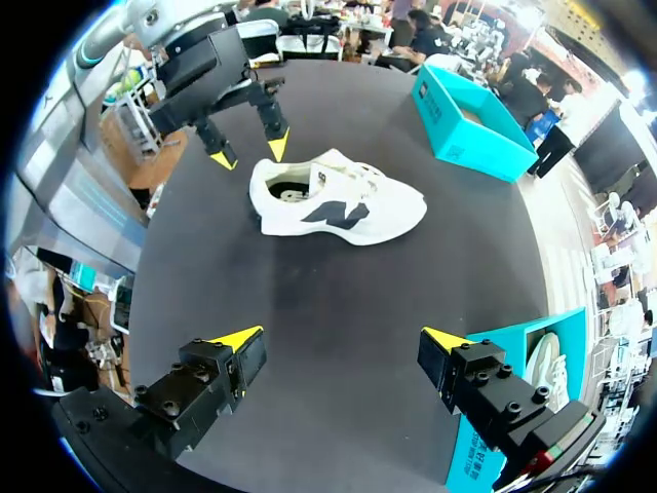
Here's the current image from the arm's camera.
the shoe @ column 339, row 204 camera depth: 29.3 cm
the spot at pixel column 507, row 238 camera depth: 41.7 cm
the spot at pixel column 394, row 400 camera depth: 27.9 cm
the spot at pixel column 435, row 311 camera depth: 33.7 cm
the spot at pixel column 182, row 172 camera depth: 37.6 cm
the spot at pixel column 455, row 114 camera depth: 35.9 cm
